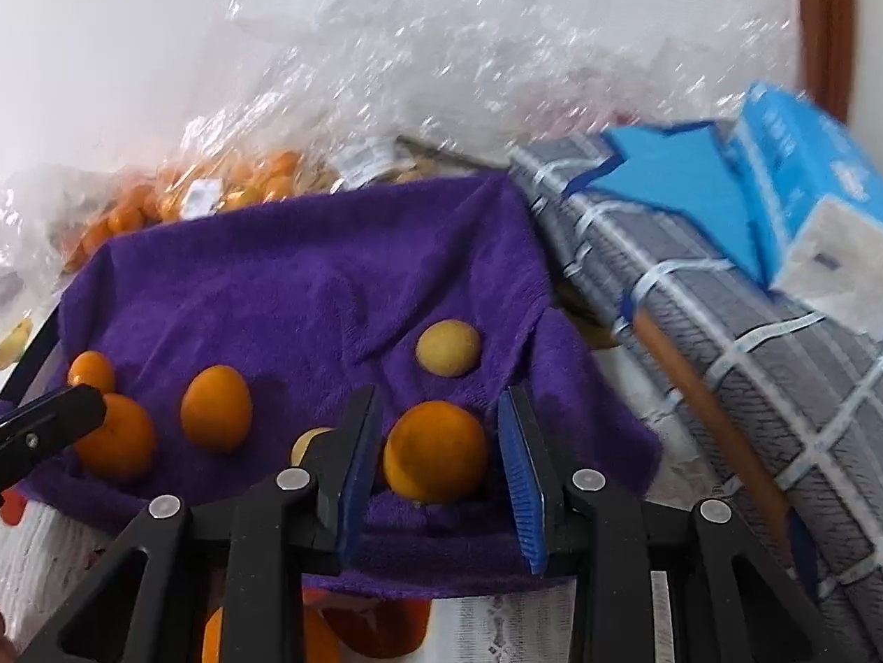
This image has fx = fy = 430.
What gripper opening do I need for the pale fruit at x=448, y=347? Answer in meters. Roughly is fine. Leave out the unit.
0.03
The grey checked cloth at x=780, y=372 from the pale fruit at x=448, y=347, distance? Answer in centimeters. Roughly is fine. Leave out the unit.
13
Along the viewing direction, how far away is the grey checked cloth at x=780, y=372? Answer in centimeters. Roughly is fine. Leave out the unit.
10
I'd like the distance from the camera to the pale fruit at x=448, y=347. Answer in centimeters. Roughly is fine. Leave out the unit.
17
